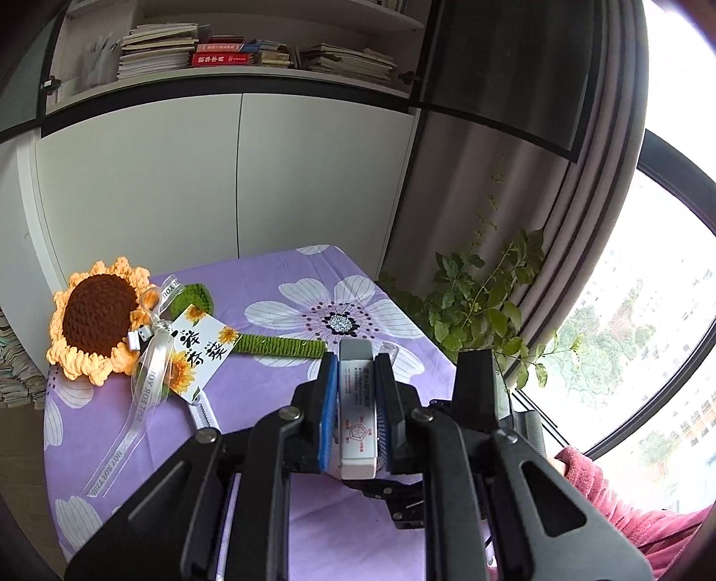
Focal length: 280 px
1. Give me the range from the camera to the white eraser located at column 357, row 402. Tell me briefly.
Estimated at 113mm.
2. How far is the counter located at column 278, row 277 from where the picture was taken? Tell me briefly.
It's about 458mm away.
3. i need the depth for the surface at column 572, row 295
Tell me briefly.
About 555mm from the camera.
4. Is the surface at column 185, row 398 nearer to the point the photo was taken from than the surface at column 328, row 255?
Yes.
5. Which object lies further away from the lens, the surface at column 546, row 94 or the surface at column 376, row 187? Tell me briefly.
The surface at column 376, row 187, I'd say.
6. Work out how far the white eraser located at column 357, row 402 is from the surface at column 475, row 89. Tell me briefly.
791mm
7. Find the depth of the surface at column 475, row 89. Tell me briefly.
537mm from the camera.
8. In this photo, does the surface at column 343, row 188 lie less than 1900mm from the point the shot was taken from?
Yes.
